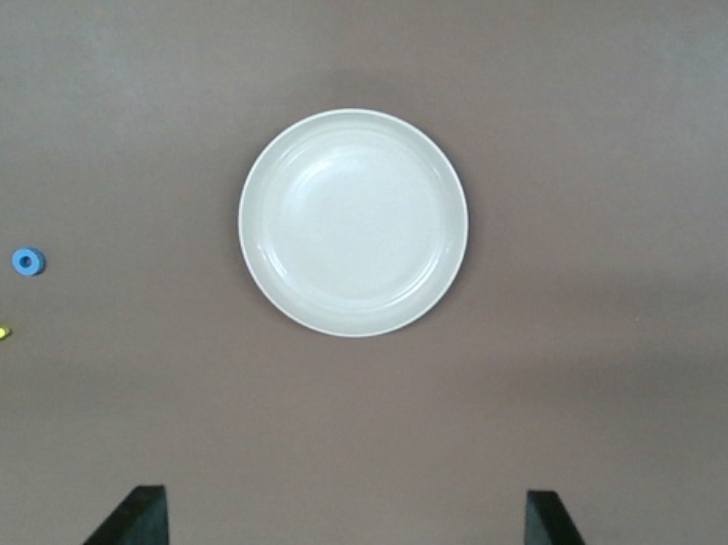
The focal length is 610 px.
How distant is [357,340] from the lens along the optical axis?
57.4 centimetres

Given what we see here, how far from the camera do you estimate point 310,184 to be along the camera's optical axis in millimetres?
544

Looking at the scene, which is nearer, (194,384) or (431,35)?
(431,35)

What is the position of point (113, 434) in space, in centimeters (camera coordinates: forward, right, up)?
(60.5, -24.6, -15.9)

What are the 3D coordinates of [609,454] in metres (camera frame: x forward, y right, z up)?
(0.582, 0.241, -0.179)

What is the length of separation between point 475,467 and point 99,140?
46.5 centimetres

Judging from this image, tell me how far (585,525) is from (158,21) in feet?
2.04

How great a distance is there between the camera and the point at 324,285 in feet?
1.84

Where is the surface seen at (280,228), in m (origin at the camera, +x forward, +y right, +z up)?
(0.551, -0.074, 0.039)

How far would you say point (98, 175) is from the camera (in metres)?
0.56

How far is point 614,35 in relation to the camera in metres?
0.51

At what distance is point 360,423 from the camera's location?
0.59 meters

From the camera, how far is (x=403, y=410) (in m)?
0.58

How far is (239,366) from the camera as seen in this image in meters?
0.59

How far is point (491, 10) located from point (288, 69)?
7.10 inches

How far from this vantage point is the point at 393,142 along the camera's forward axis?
52.7 centimetres

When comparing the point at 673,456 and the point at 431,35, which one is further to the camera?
the point at 673,456

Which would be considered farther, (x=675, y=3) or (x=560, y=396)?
(x=560, y=396)

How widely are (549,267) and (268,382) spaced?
28.6cm

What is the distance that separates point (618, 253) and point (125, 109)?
1.510 feet

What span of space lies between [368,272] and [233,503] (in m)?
0.28
